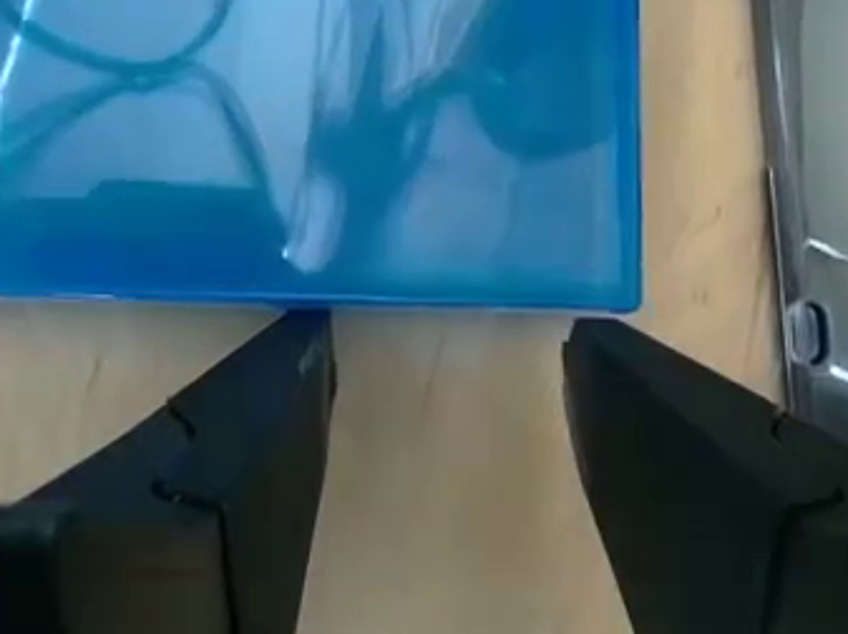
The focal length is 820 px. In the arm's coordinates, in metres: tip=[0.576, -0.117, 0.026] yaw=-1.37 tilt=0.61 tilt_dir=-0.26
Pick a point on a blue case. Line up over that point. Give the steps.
Blue case: pixel (61, 16)
Where the gripper would land: (383, 344)
Gap right in the picture ≈ -0.056 m
Gap up in the picture ≈ 0.056 m
Picture right, in the arm's axes = (cos(yaw), sin(yaw)) = (cos(-1.37), sin(-1.37)) = (0.199, -0.980)
Picture up, in the arm's axes = (-sin(yaw), cos(yaw)) = (0.980, 0.199)
Move = gap right * picture right + gap up * picture up = -0.056 * (0.199, -0.980) + 0.056 * (0.980, 0.199) = (0.044, 0.066) m
Target = tip + move = (0.576, -0.117) + (0.044, 0.066) = (0.620, -0.051) m
Distance to move = sqrt(0.044^2 + 0.066^2) = 0.079 m
Already lined up (within 0.02 m)? 0.079 >= 0.02, so no
